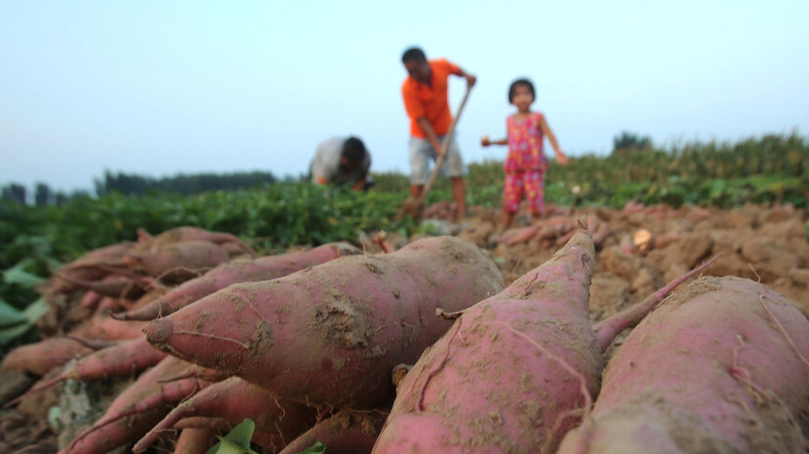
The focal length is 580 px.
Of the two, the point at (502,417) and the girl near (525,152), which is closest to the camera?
The point at (502,417)
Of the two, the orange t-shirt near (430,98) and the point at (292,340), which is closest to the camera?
The point at (292,340)
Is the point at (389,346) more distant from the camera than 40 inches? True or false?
True
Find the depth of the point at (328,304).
Around 1.607 meters
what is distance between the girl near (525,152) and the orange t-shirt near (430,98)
Around 0.957 meters
